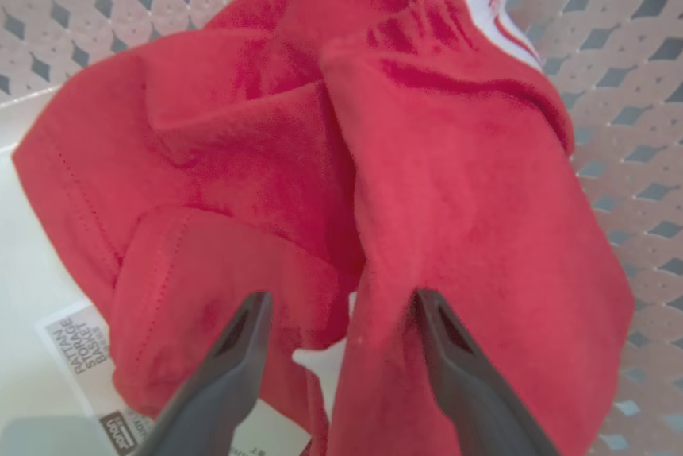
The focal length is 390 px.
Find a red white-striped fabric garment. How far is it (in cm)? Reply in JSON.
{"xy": [468, 199], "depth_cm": 10.7}
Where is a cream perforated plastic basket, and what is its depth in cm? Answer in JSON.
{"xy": [682, 239], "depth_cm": 11.2}
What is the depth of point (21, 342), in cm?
13.3
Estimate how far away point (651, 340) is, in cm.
12.5
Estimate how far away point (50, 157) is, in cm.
12.9
